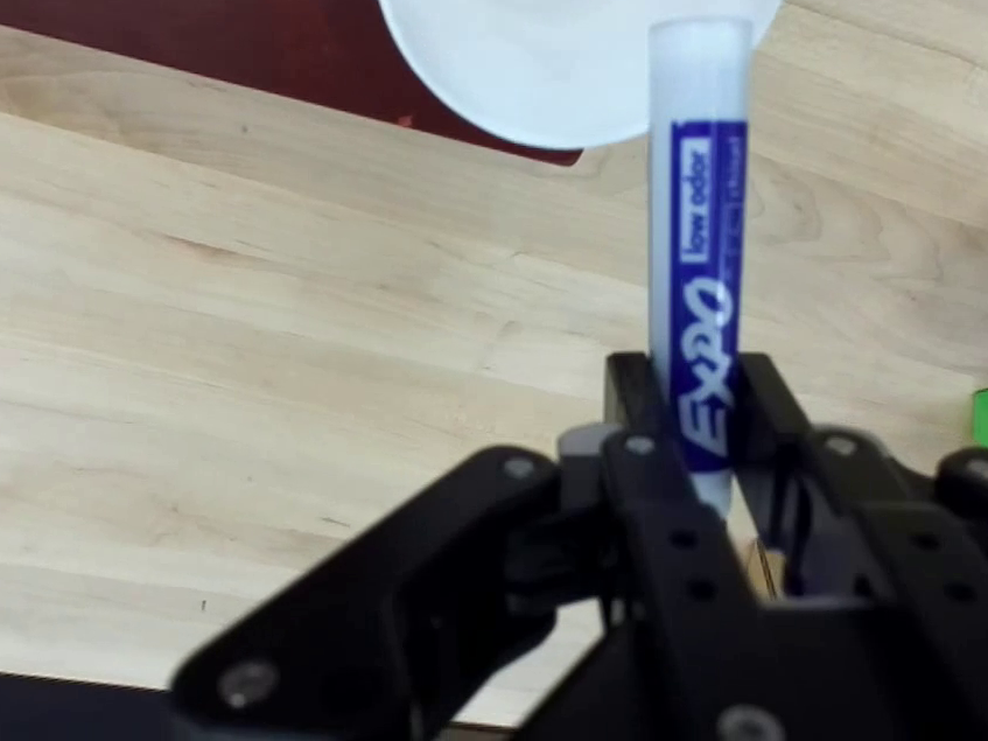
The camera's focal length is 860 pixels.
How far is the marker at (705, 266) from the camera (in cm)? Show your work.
Actual size: about 1.6 cm
Endpoints: (651, 266), (741, 267)
Apparent size = sqrt((741 - 651)^2 + (267 - 266)^2) = 90 px
Distance = focal length * actual size / apparent size = 860 * 1.6 / 90 = 15.3 cm
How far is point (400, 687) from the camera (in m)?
0.084
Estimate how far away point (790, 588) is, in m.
0.134
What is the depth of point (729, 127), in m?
0.147
